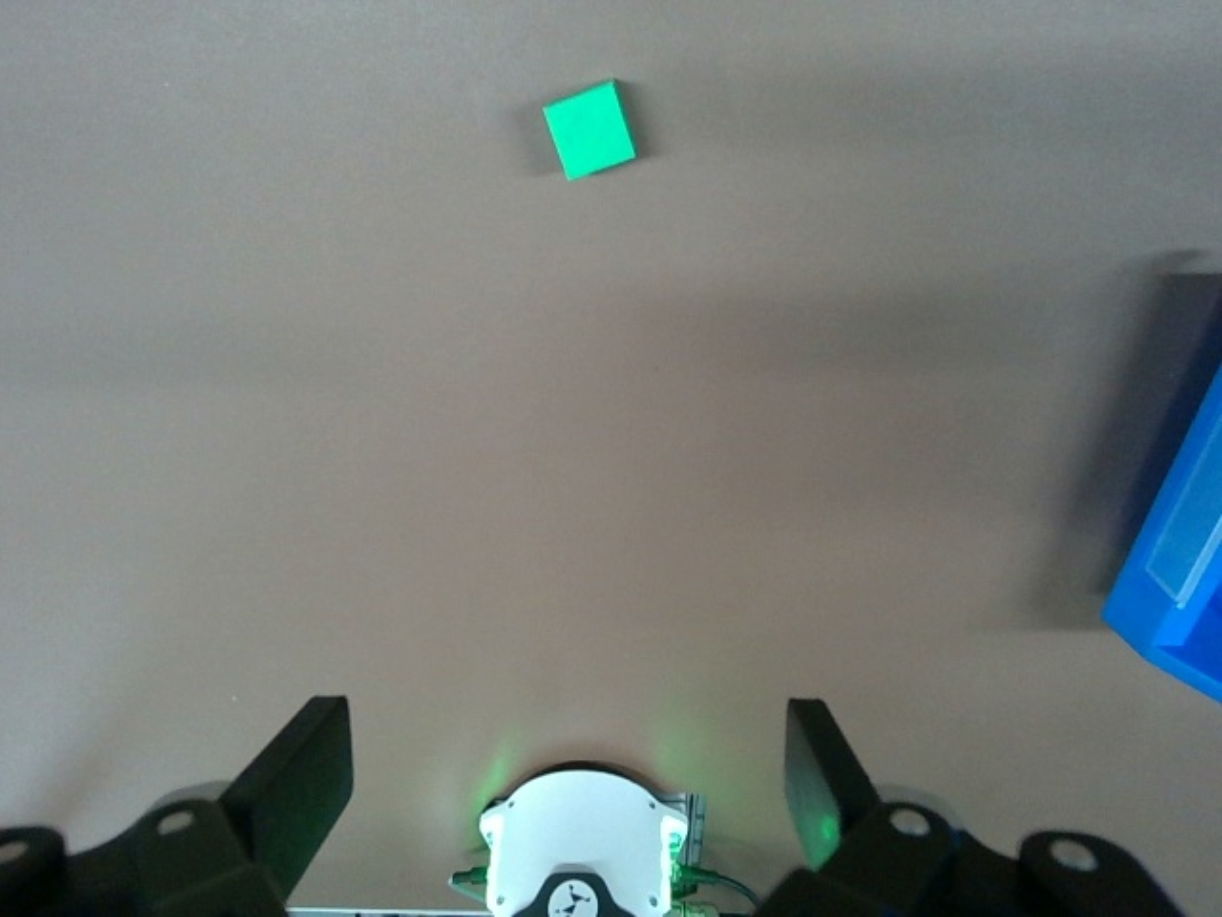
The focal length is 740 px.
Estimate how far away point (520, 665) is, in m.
0.575
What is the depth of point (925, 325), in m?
0.427
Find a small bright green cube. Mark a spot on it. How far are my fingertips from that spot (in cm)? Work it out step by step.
Where the fingertips would meet: at (569, 746), depth ≈ 16.4 cm
Small bright green cube: at (587, 123), depth ≈ 34.6 cm
Forward = object depth - fingertip depth = 34.6 - 16.4 = 18.2 cm
Right of the fingertips ≈ -0.3 cm
Down from the fingertips ≈ -22.4 cm
Straight-line distance = sqrt(forward^2 + right^2 + down^2) = sqrt(18.2^2 + (-0.3)^2 + (-22.4)^2) = 28.9 cm
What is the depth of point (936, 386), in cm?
44.6
